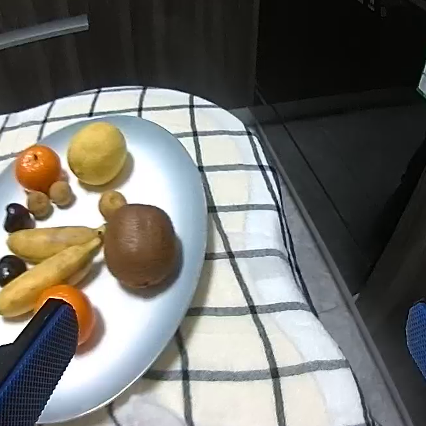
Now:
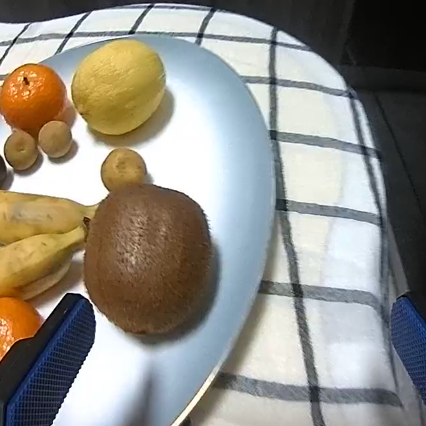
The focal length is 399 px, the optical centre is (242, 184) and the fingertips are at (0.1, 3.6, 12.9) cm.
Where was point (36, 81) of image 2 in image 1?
[42, 157]
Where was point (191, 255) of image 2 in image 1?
[166, 235]
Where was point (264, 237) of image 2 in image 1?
[204, 228]
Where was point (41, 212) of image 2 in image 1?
[69, 234]
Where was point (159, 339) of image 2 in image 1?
[155, 293]
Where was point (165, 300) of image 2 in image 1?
[157, 261]
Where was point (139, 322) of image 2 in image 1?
[145, 276]
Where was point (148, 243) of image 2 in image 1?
[142, 230]
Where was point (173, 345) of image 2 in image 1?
[164, 293]
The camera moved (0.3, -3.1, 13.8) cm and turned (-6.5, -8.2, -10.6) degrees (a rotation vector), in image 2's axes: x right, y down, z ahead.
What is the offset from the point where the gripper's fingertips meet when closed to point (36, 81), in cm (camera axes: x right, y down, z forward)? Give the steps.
Match in image 1: (42, 157)
Lens distortion: large, but it has little effect on this depth
Corrected for the turn = (42, 157) rotated by (6.5, 8.2, 10.6) degrees = (118, 84)
Shift in x = 118 - 36 = 82 px
Pixels from centre = 118 - 242 = -124 px
Depth = (focal length × move right - pixels from centre × move ahead) / shift = (399 × 0.3 - (-124) × 13.8) / 82 = (119.7 - (-1711.2)) / 82 = 1830.9 / 82 = 22.3 cm
Right of the camera ≈ -13.1 cm
Down from the camera ≈ -6.5 cm
From the fingertips = (right, down, depth) - fingertips = (-13.1, -6.5, 22.3) - (0.1, 3.6, 12.9) = (-13.2, -10.1, 9.4) cm
Between the fingers? no
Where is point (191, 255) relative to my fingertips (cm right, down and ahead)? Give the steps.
Match in image 1: (166, 235)
Lens distortion: small
Corrected for the turn = (166, 235) rotated by (6.5, 8.2, 10.6) degrees = (220, 180)
Shift in y = 180 - 255 = -75 px
Pixels from centre = 180 - 184 = -4 px
Depth = (focal length × move down - pixels from centre × move ahead) / shift = (399 × (-3.1) - (-4) × 13.8) / (-75) = (-1236.9 - (-55.2)) / (-75) = -1181.7 / (-75) = 15.8 cm
Right of the camera = (x - centre x) × depth / focal length = (191 - 242) × 15.8 / 399 = -2.0 cm
Down from the camera = (y - centre y) × depth / focal length = (255 - 184) × 15.8 / 399 = 2.8 cm
From the fingertips = (right, down, depth) - fingertips = (-2.0, 2.8, 15.8) - (0.1, 3.6, 12.9) = (-2.1, -0.8, 2.9) cm
Between the fingers? no
